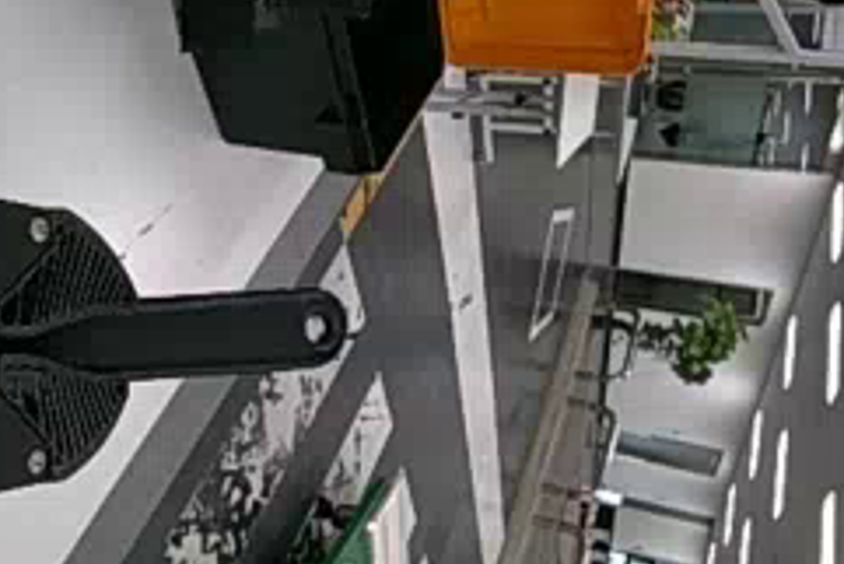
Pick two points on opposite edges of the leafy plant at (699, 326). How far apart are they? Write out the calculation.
True size: about 84.4 cm
Edge pixels: (670, 360), (720, 302)
Size in the image = sqrt((720 - 670)^2 + (360 - 302)^2) = 77 px
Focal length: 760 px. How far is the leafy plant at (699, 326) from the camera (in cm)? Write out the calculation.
Depth = focal length * true size / size in the image = 760 * 84.4 / 77 = 833.0 cm
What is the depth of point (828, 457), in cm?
729.2
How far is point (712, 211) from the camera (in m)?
9.993
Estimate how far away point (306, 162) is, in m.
0.790
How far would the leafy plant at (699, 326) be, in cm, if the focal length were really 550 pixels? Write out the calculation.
Depth = focal length * true size / size in the image = 550 * 84.4 / 77 = 602.9 cm
